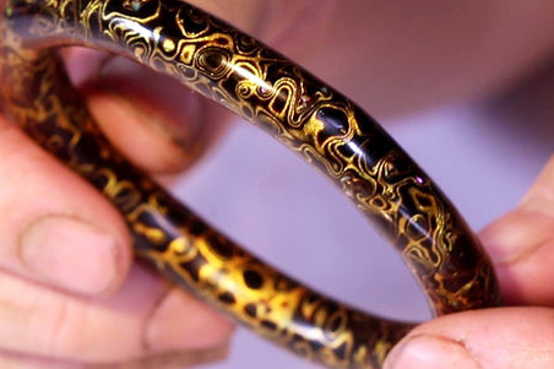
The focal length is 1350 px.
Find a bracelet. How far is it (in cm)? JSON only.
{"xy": [260, 104], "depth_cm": 16.3}
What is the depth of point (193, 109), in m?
0.221
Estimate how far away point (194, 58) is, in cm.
16.6
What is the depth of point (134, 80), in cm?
21.7
